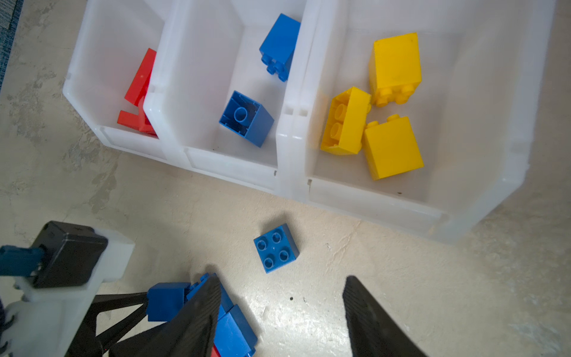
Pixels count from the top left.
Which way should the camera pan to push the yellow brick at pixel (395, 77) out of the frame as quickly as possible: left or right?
left

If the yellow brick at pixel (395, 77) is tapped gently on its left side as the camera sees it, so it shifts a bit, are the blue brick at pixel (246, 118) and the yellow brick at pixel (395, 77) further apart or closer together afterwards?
further apart

